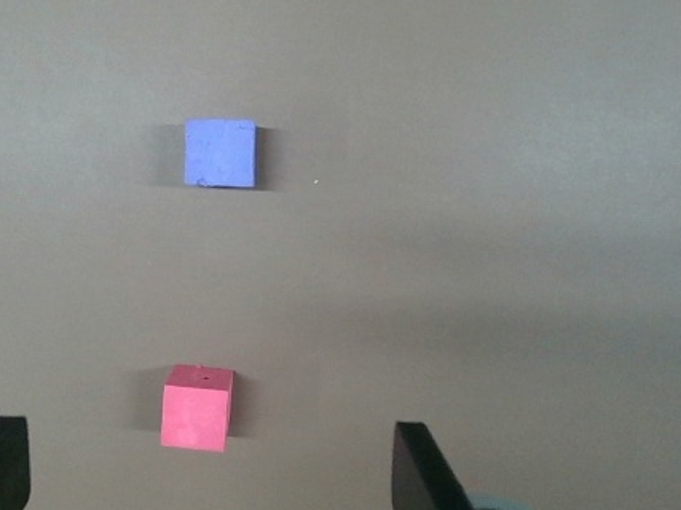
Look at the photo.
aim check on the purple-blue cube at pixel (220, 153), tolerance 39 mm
nope
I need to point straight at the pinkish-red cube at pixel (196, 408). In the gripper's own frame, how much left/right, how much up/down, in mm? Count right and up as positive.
[-40, -142]
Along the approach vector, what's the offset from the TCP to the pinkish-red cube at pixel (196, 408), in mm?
391
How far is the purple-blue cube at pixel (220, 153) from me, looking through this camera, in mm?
545
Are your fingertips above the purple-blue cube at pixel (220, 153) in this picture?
nope
